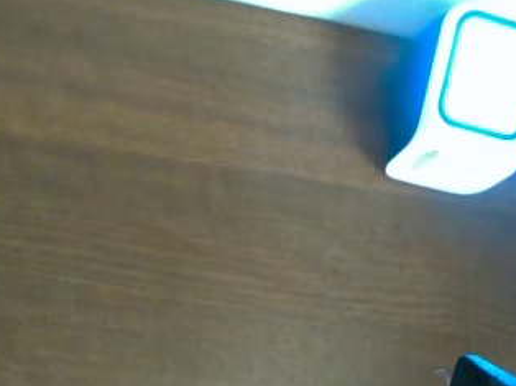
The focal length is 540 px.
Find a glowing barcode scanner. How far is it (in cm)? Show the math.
Pixel: (482, 71)
Edge pixels: (447, 192), (492, 12)
Apparent span = √((492 − 447)² + (192 − 12)²) = 186 px
Real span ≈ 13.8 cm
Distance = focal length × real span ÷ apparent span = 540 × 13.8 ÷ 186 = 40.1 cm
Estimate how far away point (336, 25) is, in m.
0.466
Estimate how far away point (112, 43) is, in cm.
42.1
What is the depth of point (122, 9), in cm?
43.0
